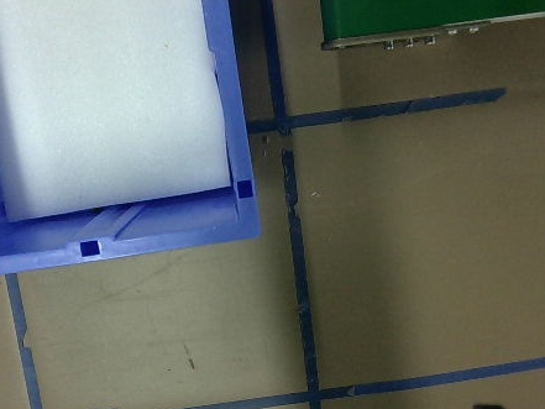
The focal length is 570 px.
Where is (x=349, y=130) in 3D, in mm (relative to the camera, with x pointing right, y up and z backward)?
(62, 60, -467)

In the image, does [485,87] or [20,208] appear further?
[485,87]

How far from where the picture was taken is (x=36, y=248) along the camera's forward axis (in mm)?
337

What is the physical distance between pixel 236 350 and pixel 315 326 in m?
0.071

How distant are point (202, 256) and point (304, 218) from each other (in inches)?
3.59

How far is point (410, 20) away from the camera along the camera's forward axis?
0.391m

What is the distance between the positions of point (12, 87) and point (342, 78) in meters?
0.251

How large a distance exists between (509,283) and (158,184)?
0.307 meters

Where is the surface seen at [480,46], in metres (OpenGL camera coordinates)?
(0.164, 0.125, -0.463)

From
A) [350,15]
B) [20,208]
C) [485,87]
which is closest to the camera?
[350,15]

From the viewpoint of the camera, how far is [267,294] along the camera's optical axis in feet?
1.586

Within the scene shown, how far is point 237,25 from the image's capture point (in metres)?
0.449

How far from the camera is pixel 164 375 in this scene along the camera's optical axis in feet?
1.603

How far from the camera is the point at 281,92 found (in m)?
0.459

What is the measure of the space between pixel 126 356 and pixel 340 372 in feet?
0.608

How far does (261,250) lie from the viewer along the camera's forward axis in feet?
1.566

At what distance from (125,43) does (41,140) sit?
9.5 centimetres

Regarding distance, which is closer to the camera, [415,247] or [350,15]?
[350,15]

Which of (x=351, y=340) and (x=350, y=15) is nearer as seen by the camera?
(x=350, y=15)

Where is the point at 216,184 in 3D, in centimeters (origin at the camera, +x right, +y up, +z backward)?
(-4.2, 1.5, -43.4)

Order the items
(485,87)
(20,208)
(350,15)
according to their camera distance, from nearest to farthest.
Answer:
(350,15) < (20,208) < (485,87)

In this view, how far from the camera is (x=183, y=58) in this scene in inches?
16.56

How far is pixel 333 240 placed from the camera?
0.480m
